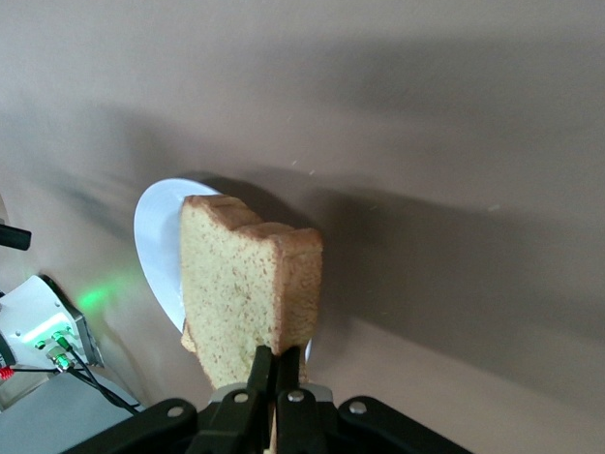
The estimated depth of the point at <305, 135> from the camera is 26 cm.
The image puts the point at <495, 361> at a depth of 25 cm.
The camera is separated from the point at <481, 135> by 20 cm.
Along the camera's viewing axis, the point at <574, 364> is 22 cm out.
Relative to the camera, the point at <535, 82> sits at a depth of 17 cm.
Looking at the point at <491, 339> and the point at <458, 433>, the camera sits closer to the point at <491, 339>.
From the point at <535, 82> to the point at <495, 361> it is 18 cm.
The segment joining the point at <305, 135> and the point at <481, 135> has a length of 11 cm.
